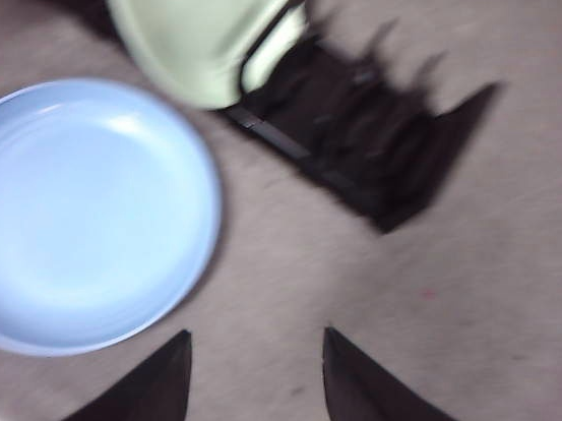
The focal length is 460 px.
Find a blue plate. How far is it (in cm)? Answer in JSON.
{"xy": [69, 211], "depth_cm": 34.7}
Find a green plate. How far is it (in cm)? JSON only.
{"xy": [197, 38], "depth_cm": 35.2}
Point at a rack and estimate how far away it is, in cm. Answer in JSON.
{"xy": [360, 144], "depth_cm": 38.9}
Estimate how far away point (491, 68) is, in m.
0.445
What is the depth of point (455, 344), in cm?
36.8
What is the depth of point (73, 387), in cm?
31.9
